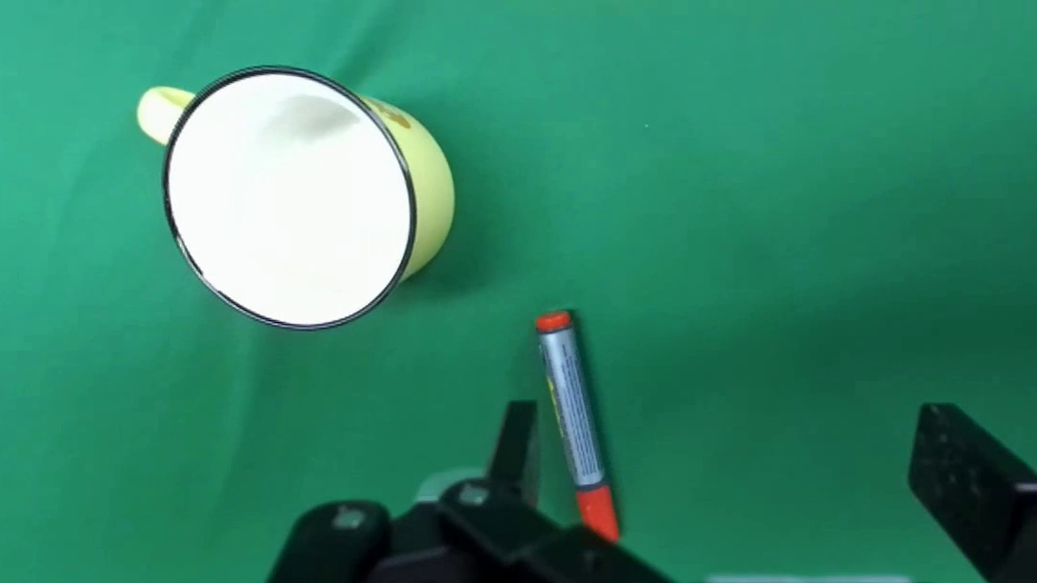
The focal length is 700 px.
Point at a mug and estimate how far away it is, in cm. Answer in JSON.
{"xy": [310, 198], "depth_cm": 33.9}
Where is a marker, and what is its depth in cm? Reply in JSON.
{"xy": [555, 327], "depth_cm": 34.0}
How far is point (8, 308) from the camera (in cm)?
37.1
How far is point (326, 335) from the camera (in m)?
0.36
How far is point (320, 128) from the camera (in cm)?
32.7
